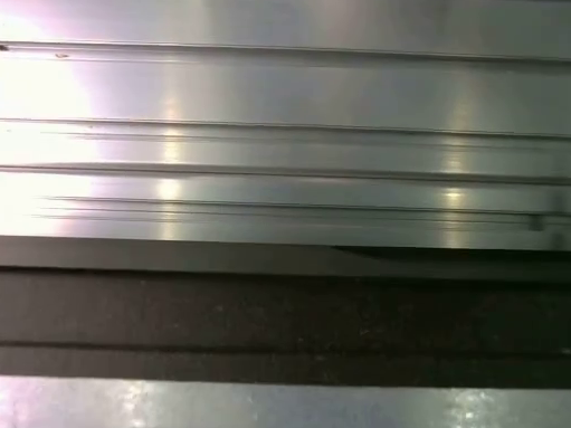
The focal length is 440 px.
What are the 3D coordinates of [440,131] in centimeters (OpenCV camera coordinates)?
(8.4, -4.5, 23.8)

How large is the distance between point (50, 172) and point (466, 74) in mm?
232

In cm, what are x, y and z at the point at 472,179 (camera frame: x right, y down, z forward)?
(10.4, -1.9, 24.5)

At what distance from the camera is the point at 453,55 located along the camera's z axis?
0.230 meters

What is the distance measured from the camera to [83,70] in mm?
234

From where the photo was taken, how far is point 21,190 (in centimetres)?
24.6

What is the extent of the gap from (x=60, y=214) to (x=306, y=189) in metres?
0.139

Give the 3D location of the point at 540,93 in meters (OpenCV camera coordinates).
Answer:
(0.137, -0.065, 0.234)

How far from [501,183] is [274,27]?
152 mm

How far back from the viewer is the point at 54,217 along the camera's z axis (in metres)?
0.248

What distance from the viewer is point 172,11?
0.230 metres

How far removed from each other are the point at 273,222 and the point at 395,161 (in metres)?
0.076

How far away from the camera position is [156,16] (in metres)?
0.230

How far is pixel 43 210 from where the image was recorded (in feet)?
0.814

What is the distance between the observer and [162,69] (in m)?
0.235

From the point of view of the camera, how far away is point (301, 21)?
0.229 m

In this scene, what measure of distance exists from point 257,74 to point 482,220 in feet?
0.489

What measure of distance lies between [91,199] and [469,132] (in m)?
0.212
